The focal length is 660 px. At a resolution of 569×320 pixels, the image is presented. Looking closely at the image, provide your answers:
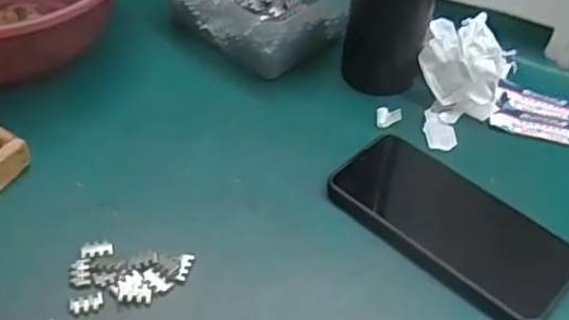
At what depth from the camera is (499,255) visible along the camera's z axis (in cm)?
42.6

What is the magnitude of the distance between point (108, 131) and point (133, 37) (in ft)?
0.394

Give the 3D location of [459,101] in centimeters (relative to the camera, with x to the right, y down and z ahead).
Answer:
(14.2, -4.8, 53.6)

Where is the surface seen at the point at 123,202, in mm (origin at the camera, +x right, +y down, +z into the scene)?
(-111, 30, 456)

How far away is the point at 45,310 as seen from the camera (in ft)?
1.270

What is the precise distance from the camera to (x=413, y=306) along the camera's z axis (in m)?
0.402

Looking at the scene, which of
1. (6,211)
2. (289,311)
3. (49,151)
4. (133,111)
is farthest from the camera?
(133,111)

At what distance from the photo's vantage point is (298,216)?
0.453 metres

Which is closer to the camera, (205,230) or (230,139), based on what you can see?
(205,230)

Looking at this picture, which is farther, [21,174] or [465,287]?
[21,174]

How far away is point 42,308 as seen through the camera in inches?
15.30

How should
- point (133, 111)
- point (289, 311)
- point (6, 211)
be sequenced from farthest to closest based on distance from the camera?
point (133, 111) > point (6, 211) > point (289, 311)

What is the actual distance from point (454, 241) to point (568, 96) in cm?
21.6

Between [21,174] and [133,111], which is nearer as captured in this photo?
[21,174]

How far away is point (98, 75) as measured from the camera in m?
0.579

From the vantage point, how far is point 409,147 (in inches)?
19.61

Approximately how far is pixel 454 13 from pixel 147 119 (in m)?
0.285

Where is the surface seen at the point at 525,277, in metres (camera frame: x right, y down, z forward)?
(0.153, 0.075, 0.416)

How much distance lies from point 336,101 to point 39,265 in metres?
0.267

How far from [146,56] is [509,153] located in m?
0.319

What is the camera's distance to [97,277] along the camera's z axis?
1.334 feet

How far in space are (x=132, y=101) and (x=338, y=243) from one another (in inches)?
8.87

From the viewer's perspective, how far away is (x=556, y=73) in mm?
573
